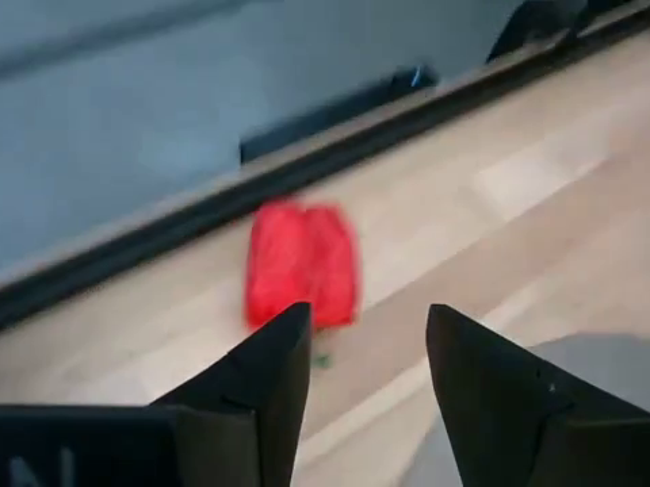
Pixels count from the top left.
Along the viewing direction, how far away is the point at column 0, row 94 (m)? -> 1.318 m
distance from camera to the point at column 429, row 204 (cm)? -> 36.2 cm
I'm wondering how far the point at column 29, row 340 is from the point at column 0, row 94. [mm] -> 1415 mm
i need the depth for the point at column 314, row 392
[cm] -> 27.6 cm
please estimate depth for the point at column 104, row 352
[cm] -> 26.6 cm
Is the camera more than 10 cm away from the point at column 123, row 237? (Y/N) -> Y
